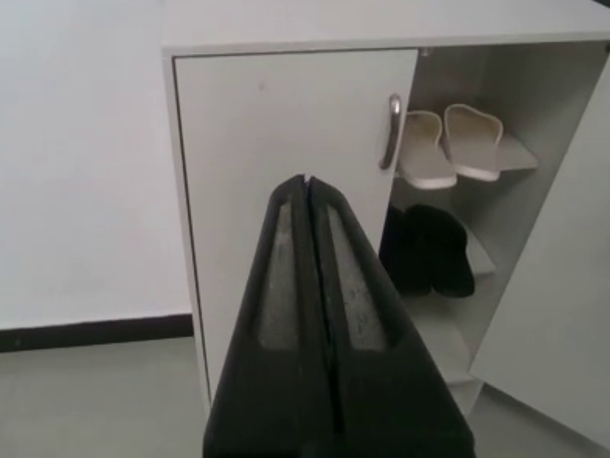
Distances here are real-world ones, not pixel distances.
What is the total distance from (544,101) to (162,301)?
32.47 inches

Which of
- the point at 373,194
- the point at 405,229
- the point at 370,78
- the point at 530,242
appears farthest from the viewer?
the point at 405,229

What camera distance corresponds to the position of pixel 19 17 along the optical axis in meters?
0.690

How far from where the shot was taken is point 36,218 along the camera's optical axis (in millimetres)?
904

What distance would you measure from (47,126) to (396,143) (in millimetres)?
574

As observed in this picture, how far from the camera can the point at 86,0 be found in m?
0.697

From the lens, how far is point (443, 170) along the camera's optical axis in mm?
707

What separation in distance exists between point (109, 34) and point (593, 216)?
73.6cm

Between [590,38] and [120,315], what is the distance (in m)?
0.987

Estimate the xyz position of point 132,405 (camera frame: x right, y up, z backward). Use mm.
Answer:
(-365, -374, -1050)

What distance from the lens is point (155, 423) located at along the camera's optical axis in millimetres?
1030

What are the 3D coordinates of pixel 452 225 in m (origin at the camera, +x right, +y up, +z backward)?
(0.262, 0.006, -0.932)

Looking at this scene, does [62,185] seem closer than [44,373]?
Yes

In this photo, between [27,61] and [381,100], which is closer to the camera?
[381,100]

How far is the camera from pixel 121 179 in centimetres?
88.8

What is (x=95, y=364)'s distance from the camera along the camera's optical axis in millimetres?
1103

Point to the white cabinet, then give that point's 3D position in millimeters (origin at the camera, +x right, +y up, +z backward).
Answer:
(393, 8), at (100, 253, -583)

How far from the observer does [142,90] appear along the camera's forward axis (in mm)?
796
